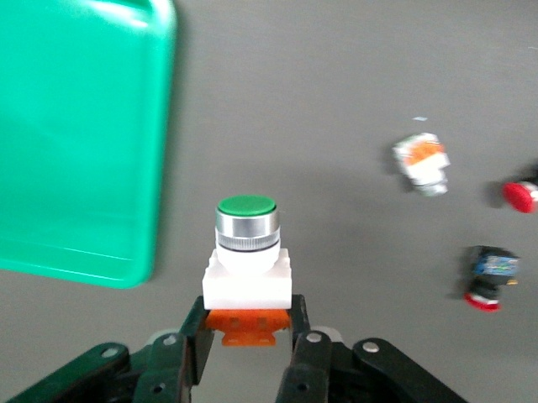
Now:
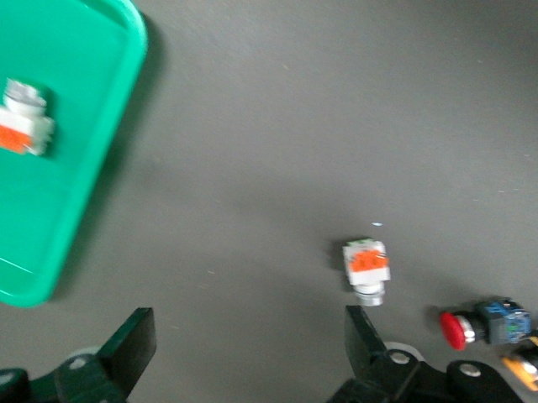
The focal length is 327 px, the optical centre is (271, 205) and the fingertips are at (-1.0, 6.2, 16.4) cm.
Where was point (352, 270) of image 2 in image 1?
[410, 165]
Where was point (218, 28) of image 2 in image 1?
out of view
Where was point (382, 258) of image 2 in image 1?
[437, 145]
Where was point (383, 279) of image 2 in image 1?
[442, 166]
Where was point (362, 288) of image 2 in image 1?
[423, 180]
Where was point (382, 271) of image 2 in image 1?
[439, 159]
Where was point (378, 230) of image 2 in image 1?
[423, 124]
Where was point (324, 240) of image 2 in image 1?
[374, 149]
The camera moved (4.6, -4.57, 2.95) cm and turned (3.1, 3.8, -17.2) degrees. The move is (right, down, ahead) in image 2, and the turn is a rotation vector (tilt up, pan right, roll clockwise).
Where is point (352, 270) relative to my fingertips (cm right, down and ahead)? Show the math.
In image 1: (410, 165)
Lens distortion: small
Without the rotation = (410, 165) rotated by (-3.1, -3.8, 17.2) degrees = (388, 222)
Shift in y = 222 - 270 = -48 px
Pixels from centre = 222 - 205 = 17 px
Depth = (focal length · move down - pixels from centre · move ahead) / shift = (327 · (-4.57) - 17 · 2.95) / (-48) = (-1494.39 - 50.15) / (-48) = -1544.54 / (-48) = 32.2 cm
Right of the camera = (x - centre x) · depth / focal length = (352 - 271) · 32.2 / 327 = 8.0 cm
Down from the camera = (y - centre y) · depth / focal length = (270 - 205) · 32.2 / 327 = 6.4 cm
Offset = (right, down, depth) - fingertips = (8.0, 6.4, 32.2) - (-1.0, 6.2, 16.4) = (9.0, 0.2, 15.8) cm
Between the fingers? no
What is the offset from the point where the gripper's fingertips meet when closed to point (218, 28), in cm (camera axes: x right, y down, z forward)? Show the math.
In image 1: out of view, so can't triangulate
Estimated depth ≈ 28.4 cm
Right of the camera = (x - centre x) · depth / focal length = (218 - 271) · 28.4 / 327 = -4.6 cm
Down from the camera = (y - centre y) · depth / focal length = (28 - 205) · 28.4 / 327 = -15.4 cm
Offset = (right, down, depth) - fingertips = (-4.6, -15.4, 28.4) - (-1.0, 6.2, 16.4) = (-3.6, -21.6, 12.0) cm
Between the fingers? no
